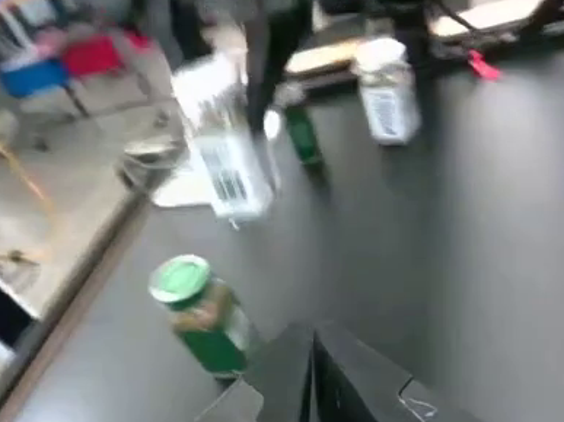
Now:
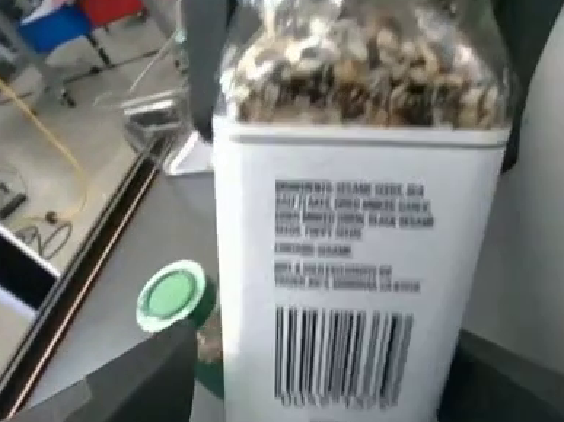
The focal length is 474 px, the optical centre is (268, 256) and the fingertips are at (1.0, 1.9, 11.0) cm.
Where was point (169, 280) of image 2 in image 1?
[182, 268]
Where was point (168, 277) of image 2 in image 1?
[180, 266]
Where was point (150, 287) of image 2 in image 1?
[165, 273]
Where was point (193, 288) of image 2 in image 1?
[201, 275]
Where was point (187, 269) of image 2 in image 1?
[195, 262]
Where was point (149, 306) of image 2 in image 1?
[164, 283]
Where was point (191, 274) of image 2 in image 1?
[199, 265]
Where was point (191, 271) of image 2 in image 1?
[199, 263]
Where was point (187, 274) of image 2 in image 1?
[196, 265]
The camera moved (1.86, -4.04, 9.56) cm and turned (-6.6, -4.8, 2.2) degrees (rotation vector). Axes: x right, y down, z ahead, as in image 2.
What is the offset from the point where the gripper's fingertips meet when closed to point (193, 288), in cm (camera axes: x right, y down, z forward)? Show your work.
Same point in image 1: (201, 275)
Lens distortion: small
With the camera's turn undone = (201, 275) rotated by (6.6, 4.8, -2.2) degrees = (241, 222)
Disparity in y = 222 − 288 = -66 px
Pixels from centre = 222 − 256 = -34 px
Depth = (focal length × move down − pixels from centre × move ahead) / disparity = (474 × (-4.04) − (-34) × 9.56) / (-66) = (-1914.96 − (-325.04)) / (-66) = -1589.92 / (-66) = 24.1 cm
Right of the camera = (x − centre x) × depth / focal length = (193 − 268) × 24.1 / 474 = -3.8 cm
Down from the camera = (y − centre y) × depth / focal length = (288 − 256) × 24.1 / 474 = 1.6 cm
From the fingertips = (right, down, depth) − fingertips = (-3.8, 1.6, 24.1) − (1.0, 1.9, 11.0) = (-4.8, -0.3, 13.1) cm
Between the fingers? no
